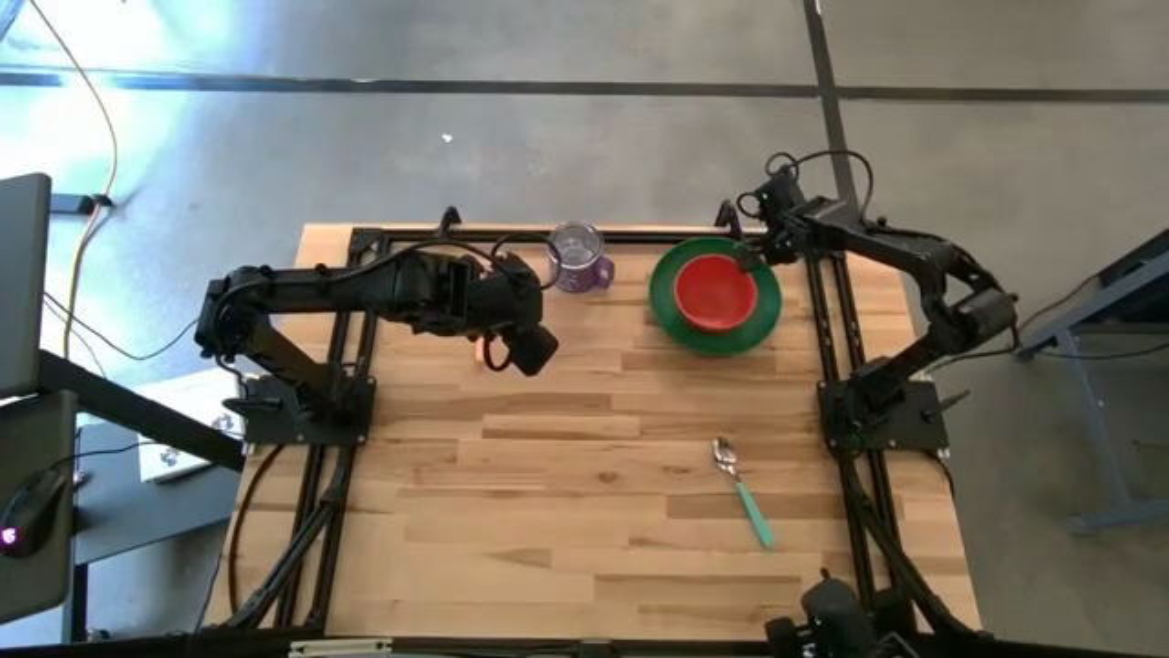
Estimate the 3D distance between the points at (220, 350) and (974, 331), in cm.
87.7
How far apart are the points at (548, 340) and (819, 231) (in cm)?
43.0
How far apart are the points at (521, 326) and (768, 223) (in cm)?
49.9
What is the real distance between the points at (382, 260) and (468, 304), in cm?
10.3
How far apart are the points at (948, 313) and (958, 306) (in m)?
0.016
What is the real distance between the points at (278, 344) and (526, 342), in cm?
33.2
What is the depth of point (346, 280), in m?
0.628
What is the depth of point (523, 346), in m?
0.758
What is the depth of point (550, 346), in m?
0.750
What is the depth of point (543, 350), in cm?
74.7
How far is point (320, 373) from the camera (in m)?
0.889
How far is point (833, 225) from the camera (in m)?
0.825
